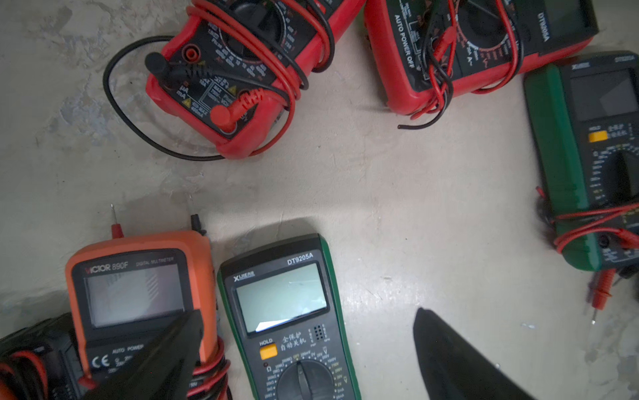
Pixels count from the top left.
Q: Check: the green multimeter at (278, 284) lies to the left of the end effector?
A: Yes.
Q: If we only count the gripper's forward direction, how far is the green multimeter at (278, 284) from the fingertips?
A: Roughly 2 inches.
